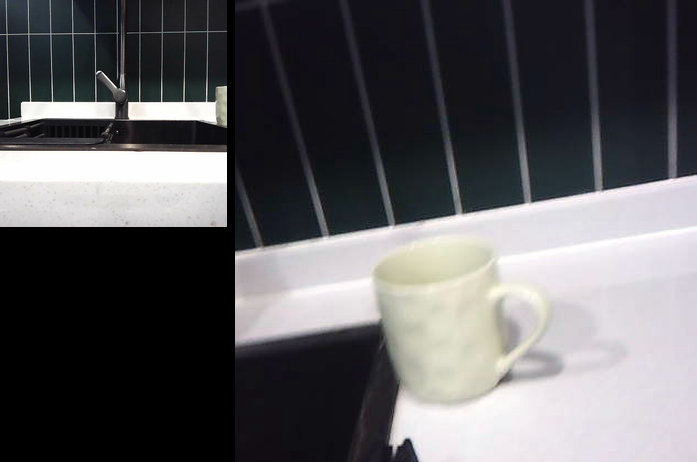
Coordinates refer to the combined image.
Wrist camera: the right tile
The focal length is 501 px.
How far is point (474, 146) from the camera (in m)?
0.537
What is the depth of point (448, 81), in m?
0.513
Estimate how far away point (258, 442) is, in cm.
35.4
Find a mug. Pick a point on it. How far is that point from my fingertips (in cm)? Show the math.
Where the fingertips would meet: at (399, 459), depth ≈ 9.6 cm
Mug: at (443, 318), depth ≈ 31.6 cm
Forward = object depth − fingertip depth = 31.6 − 9.6 = 22.0 cm
Right of the fingertips ≈ 0.7 cm
Down from the fingertips ≈ -0.2 cm
Total distance = √(forward² + right² + down²) = √(22.0² + 0.7² + (-0.2)²) = 22.0 cm
